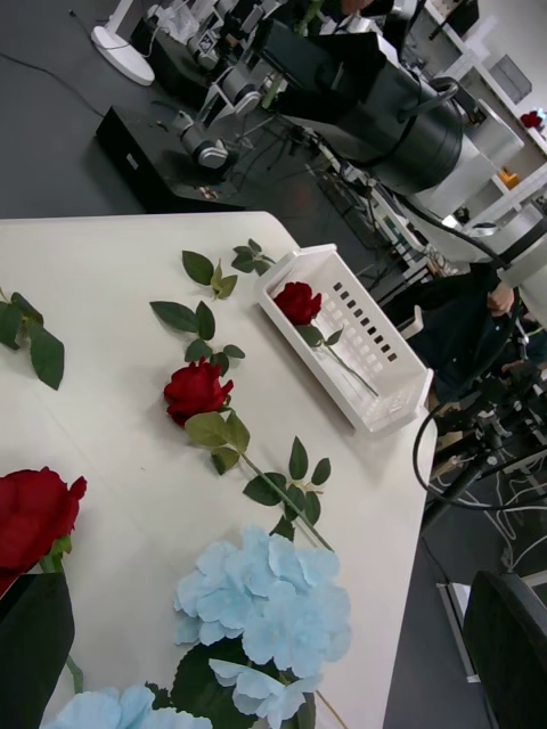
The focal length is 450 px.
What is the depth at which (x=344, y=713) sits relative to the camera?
471mm

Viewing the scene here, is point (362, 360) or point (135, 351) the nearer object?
point (135, 351)

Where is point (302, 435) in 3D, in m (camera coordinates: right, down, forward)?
(0.050, 0.112, 0.707)

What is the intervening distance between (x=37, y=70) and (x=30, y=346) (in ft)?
8.542

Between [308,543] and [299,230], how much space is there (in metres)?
3.434

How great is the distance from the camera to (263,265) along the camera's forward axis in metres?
0.958

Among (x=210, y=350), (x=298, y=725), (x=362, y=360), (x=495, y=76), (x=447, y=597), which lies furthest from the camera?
(x=495, y=76)

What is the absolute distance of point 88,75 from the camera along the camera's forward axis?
2.670 m

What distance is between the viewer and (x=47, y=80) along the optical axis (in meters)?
2.314

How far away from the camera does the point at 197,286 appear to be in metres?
0.737

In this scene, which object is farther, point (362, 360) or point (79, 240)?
point (362, 360)

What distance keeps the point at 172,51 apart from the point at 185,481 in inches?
156.95

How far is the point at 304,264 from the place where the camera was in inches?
35.39

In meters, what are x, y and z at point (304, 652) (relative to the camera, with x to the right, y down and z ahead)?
(0.027, 0.229, 0.352)

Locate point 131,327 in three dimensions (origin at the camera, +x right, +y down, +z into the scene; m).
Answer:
(-0.179, -0.048, 0.573)

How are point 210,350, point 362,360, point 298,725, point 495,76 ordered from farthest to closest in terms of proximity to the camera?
point 495,76 > point 362,360 > point 210,350 > point 298,725

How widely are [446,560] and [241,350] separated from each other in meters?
2.223

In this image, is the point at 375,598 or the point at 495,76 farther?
the point at 495,76

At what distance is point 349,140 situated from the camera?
1.159ft

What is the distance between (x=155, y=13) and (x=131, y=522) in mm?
4842

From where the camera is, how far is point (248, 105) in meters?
2.255

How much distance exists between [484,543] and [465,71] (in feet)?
17.350

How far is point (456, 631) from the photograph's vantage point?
2044mm
